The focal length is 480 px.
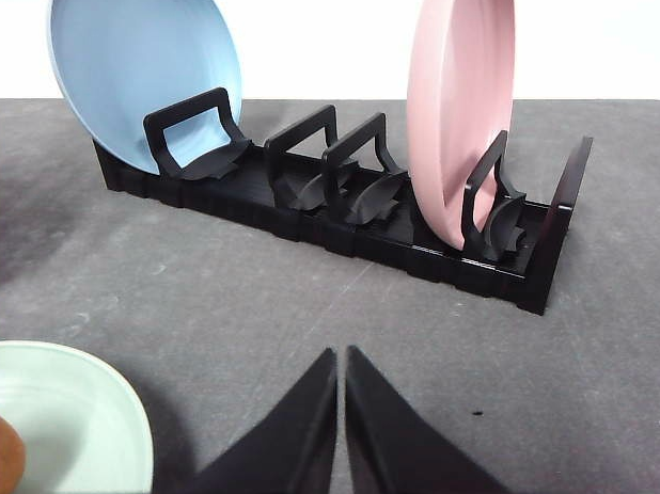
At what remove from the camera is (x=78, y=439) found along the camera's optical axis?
0.236m

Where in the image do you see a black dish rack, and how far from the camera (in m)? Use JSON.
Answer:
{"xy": [341, 206], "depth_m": 0.367}

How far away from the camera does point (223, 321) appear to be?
311mm

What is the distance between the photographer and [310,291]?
0.334 m

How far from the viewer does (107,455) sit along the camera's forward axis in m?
0.227

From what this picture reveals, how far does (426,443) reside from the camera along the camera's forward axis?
79 millimetres

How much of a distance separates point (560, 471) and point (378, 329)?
4.80 inches

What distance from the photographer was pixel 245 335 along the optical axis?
30.0cm

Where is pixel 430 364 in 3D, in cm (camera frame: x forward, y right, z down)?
(27.6, 5.8, 6.7)

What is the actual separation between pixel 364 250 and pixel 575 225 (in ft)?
0.596

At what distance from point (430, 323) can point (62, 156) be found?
0.456 metres

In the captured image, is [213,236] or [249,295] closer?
[249,295]

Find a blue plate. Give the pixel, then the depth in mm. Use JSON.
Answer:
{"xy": [138, 74], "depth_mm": 446}

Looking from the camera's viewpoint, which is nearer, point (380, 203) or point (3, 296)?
point (3, 296)

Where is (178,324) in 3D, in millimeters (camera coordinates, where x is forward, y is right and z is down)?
(309, -96, 50)

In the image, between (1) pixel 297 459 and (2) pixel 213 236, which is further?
(2) pixel 213 236

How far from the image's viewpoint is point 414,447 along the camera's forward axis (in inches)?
3.06

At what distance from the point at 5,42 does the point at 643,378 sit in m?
0.842

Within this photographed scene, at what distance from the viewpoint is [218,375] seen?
274 millimetres

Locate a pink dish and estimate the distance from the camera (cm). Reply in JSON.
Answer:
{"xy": [458, 112], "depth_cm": 36.6}
